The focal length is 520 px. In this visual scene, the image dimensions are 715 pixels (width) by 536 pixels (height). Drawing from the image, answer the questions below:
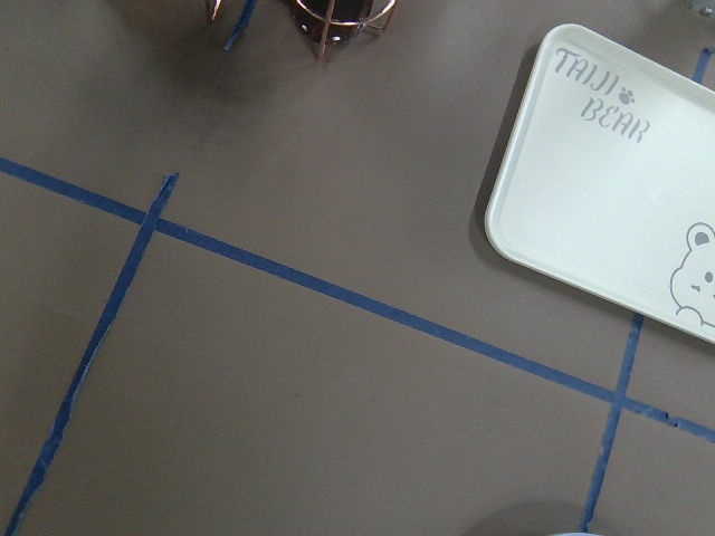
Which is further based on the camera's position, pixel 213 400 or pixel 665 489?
pixel 665 489

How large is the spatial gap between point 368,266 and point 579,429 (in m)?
0.218

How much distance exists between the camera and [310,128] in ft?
1.353

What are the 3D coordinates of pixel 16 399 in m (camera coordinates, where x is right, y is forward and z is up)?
(-0.234, 0.354, -0.088)

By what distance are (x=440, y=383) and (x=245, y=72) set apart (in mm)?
289

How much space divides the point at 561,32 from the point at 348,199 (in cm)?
24.6

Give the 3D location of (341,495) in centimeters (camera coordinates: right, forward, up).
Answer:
(-1.2, 38.4, -16.6)

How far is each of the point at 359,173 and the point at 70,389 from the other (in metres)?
0.262

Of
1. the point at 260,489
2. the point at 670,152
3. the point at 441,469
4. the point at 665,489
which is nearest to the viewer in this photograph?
the point at 260,489

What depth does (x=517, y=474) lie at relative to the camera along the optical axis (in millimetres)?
410

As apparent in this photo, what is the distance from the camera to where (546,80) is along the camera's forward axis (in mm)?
453

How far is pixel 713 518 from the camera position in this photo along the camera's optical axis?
436mm

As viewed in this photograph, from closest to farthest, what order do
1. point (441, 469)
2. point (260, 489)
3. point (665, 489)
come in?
point (260, 489)
point (441, 469)
point (665, 489)

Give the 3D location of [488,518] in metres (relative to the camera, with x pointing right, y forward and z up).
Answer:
(0.101, 0.402, -0.192)

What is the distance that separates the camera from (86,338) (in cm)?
36.6

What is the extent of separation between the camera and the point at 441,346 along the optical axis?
0.411m

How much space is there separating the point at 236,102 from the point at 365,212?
0.132 m

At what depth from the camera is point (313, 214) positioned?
0.405m

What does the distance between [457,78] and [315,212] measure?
0.169 meters

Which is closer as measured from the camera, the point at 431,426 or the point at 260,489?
the point at 260,489

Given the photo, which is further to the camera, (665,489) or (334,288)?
(665,489)

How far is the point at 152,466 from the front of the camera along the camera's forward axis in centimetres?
36.4

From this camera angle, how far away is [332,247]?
405 mm
